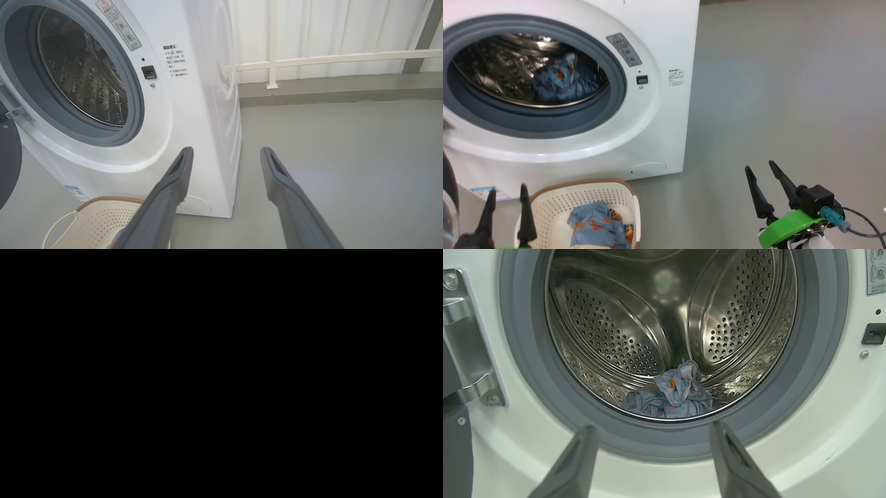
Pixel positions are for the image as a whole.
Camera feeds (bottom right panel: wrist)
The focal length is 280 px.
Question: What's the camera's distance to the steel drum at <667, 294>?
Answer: approx. 61 cm

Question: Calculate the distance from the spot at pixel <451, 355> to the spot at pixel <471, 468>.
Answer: approx. 11 cm

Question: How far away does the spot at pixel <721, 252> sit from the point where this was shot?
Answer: approx. 56 cm

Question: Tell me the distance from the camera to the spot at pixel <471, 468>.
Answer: approx. 26 cm

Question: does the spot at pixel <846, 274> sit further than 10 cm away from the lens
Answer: yes

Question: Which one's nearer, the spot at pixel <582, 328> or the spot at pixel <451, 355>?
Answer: the spot at pixel <451, 355>

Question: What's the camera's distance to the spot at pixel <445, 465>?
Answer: approx. 23 cm

